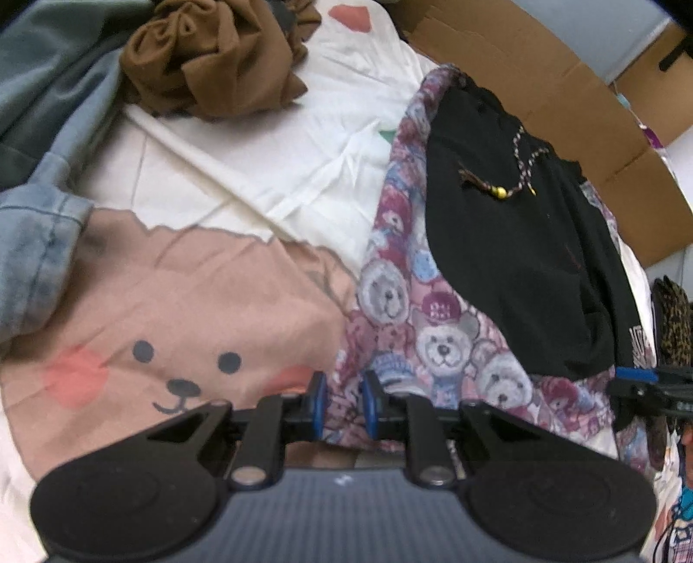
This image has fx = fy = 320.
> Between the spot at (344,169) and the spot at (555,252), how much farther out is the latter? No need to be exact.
4 centimeters.
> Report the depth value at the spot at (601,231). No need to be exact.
33 centimeters.
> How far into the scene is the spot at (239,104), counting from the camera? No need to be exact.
17 centimeters.
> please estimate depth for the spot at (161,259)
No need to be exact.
15 centimeters.
